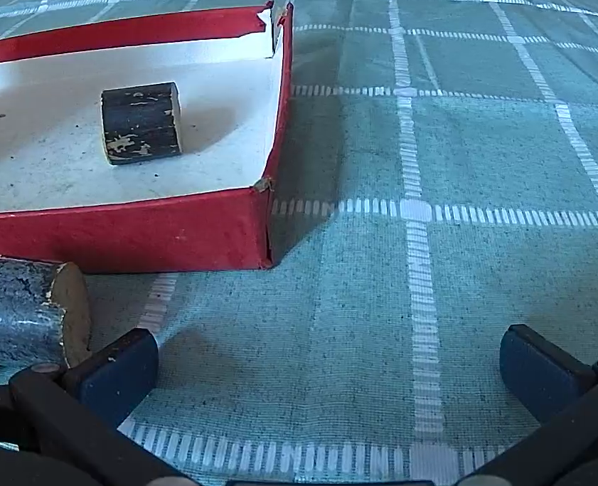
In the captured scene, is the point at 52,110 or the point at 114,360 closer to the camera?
the point at 114,360

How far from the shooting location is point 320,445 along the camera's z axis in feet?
0.445

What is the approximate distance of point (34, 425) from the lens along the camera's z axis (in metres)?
0.077

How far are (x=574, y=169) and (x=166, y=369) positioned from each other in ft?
0.647

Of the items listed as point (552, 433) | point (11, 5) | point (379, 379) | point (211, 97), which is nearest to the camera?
point (552, 433)

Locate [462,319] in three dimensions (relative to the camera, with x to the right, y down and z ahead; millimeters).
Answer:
(53, 25, 166)

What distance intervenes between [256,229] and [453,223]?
0.079 m

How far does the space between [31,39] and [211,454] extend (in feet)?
0.982

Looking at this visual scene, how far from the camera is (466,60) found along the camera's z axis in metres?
0.320

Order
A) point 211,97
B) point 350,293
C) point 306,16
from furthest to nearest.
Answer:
point 306,16, point 211,97, point 350,293

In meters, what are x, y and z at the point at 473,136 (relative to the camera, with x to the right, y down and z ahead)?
(0.085, -0.052, 0.248)

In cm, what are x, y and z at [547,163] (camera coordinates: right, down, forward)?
(11.7, -3.7, 23.0)

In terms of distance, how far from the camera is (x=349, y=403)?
0.145 meters

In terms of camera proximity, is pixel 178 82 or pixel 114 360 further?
pixel 178 82

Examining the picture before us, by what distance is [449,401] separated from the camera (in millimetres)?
143

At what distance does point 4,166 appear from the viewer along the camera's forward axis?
9.61 inches

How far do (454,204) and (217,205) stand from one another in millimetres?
99

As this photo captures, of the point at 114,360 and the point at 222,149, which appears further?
the point at 222,149

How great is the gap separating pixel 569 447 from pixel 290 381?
0.098 m

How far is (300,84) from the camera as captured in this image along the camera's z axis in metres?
0.295

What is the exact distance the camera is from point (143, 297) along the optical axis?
0.178 metres

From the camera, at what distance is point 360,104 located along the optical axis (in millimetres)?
275

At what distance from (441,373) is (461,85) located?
200 mm
